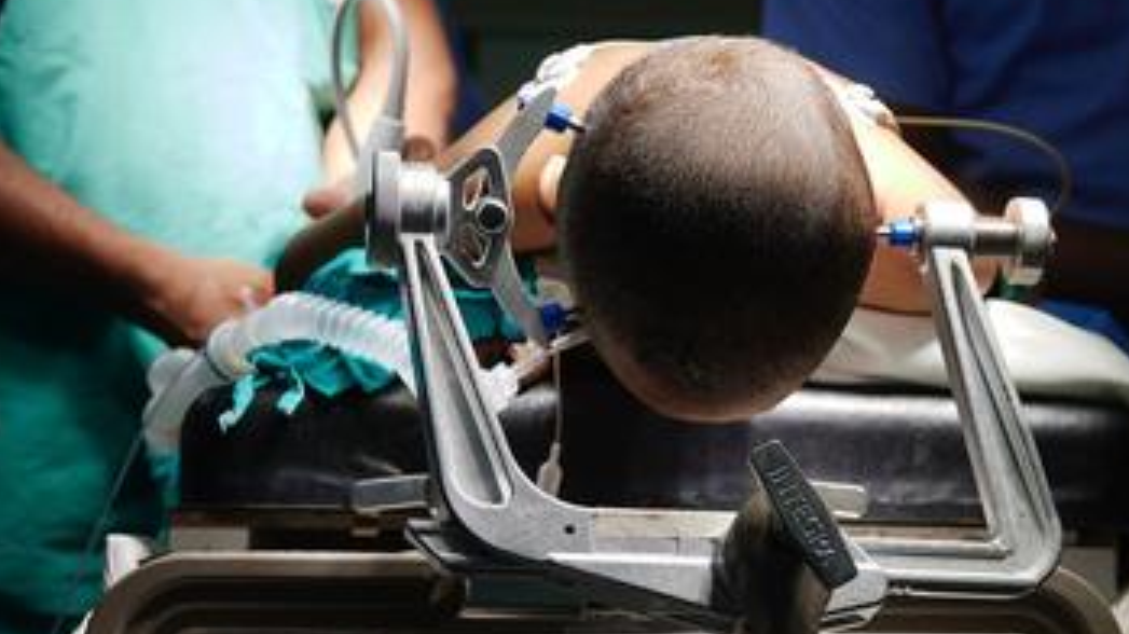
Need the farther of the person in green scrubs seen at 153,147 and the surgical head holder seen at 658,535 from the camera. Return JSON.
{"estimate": "person in green scrubs"}
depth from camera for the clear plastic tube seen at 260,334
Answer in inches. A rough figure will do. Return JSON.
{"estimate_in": 75}
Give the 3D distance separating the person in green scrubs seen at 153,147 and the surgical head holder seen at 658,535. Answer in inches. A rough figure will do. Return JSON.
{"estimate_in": 33}
